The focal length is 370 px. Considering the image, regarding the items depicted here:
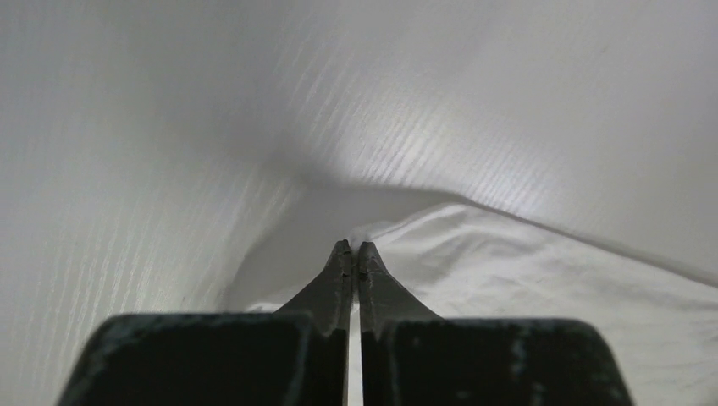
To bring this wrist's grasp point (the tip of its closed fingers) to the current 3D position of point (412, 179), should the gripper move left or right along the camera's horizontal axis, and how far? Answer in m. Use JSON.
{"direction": "right", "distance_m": 0.025}

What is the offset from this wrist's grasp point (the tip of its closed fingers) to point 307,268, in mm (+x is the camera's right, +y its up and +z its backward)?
(-25, -13, -32)

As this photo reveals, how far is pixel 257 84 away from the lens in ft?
0.440

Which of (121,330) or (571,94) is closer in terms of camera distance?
(121,330)

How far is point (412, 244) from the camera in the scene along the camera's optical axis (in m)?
0.185

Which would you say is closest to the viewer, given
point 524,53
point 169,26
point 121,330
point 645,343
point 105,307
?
point 121,330

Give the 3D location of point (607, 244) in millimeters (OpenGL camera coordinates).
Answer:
(145, -24, -214)

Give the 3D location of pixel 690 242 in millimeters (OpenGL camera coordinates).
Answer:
(207, -25, -227)

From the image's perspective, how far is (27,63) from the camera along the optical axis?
11.8cm

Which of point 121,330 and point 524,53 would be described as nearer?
point 121,330

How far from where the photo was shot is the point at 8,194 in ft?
0.450

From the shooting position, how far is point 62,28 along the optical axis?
0.115 meters

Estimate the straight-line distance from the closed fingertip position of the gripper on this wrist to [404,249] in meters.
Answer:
0.044

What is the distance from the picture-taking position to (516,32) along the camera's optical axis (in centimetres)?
14.3

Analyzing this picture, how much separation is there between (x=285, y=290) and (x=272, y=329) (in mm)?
158

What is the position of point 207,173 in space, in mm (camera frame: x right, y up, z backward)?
(-63, 12, -148)

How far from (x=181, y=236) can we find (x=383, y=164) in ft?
0.309

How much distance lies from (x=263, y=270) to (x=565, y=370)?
160mm

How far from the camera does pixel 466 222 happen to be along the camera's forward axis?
18.4 centimetres

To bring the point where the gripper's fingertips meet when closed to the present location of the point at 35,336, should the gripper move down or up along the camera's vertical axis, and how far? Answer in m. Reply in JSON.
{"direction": "down", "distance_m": 0.044}

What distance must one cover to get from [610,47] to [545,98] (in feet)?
0.105

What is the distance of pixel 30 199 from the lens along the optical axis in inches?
5.49

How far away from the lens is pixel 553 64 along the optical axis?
5.99 inches

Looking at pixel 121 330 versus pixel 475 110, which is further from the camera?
pixel 475 110

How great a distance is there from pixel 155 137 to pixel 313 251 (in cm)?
8.3

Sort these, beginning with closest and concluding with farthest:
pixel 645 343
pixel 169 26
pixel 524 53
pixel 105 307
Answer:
pixel 169 26 < pixel 524 53 < pixel 105 307 < pixel 645 343

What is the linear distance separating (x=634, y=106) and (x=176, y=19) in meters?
0.197
